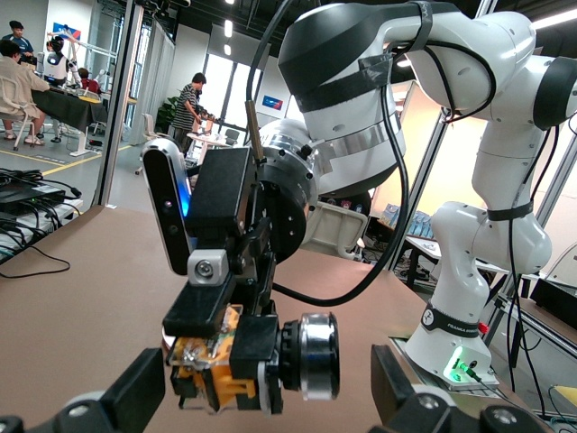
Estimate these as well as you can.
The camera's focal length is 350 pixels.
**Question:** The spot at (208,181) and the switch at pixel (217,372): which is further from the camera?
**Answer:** the spot at (208,181)

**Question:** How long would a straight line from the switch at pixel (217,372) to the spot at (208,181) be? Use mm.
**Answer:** 111 mm

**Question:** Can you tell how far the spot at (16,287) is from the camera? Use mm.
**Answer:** 687 mm

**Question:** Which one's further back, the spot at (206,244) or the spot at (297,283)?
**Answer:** the spot at (297,283)

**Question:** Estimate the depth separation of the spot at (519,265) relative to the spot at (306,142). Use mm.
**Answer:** 300 mm

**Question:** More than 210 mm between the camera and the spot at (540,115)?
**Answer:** yes

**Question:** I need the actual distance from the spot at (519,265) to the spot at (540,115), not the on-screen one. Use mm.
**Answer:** 297 mm

